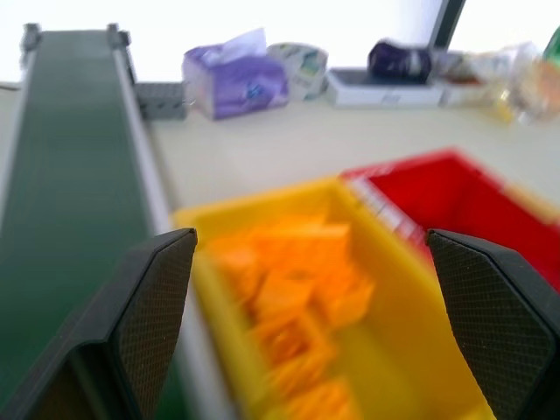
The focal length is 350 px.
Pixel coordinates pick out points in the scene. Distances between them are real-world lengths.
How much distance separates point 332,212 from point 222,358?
0.129 metres

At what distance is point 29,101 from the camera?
0.307 meters

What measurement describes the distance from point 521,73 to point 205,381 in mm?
681

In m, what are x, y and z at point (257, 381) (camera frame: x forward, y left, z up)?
(0.131, 0.008, -0.065)

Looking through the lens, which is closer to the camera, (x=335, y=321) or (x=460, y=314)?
(x=460, y=314)

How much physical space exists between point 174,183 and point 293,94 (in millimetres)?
260

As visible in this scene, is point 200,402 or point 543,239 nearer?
point 200,402

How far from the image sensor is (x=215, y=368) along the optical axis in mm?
141

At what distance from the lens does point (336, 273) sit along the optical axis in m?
0.225

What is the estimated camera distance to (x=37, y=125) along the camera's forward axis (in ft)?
0.903

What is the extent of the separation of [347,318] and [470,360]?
6.02 inches

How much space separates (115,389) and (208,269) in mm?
112

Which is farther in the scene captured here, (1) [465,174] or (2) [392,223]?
(1) [465,174]

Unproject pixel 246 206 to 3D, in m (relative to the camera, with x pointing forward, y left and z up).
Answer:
(0.217, 0.021, 0.003)

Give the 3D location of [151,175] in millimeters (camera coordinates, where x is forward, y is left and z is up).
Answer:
(241, 89, 25)

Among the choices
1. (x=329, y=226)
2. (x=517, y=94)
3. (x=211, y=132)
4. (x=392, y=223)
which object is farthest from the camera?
(x=517, y=94)

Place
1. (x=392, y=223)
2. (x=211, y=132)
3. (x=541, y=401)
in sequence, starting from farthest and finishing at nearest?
(x=211, y=132) → (x=392, y=223) → (x=541, y=401)

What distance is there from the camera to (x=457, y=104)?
0.570m

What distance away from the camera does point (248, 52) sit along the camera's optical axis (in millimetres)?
475

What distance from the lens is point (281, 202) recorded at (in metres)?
0.227

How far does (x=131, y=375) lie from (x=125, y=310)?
0.47 inches

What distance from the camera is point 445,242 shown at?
9.3cm

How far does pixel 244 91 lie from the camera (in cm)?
45.7
